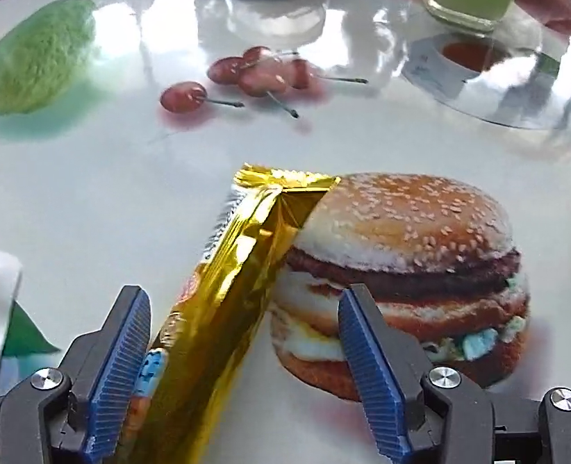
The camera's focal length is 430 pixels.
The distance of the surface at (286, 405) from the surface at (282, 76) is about 13.0cm.
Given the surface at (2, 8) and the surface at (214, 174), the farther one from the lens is the surface at (2, 8).
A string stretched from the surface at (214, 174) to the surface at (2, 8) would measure 19.1cm.
